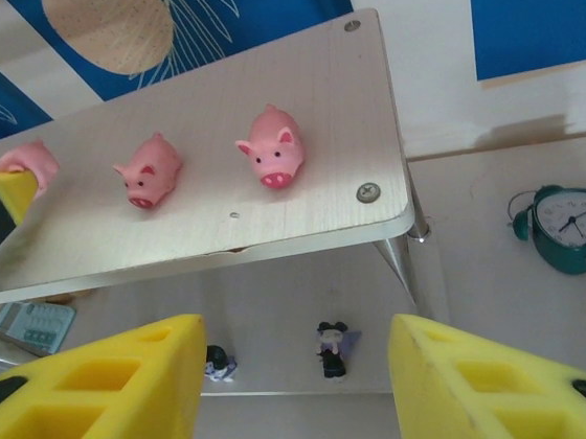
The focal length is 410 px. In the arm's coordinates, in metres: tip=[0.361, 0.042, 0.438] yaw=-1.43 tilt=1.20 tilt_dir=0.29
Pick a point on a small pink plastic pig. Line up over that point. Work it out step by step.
Small pink plastic pig: pixel (151, 172)
Where the gripper would land: (375, 408)
Offset right in the image ≈ -0.119 m
Offset up in the image ≈ 0.137 m
Image right, in the arm's axes = (cos(yaw), sin(yaw)) = (cos(-1.43), sin(-1.43)) = (0.140, -0.990)
Image up, in the arm's axes = (-sin(yaw), cos(yaw)) = (0.990, 0.140)
Move = offset right · image right + offset up · image up = -0.119 · (0.140, -0.990) + 0.137 · (0.990, 0.140) = (0.119, 0.137) m
New position = tip + move = (0.361, 0.042) + (0.119, 0.137) = (0.480, 0.179) m
Distance to move = √(0.119² + 0.137²) = 0.181 m
Already lined up (within 0.02 m)? 0.181 ≥ 0.02, so no
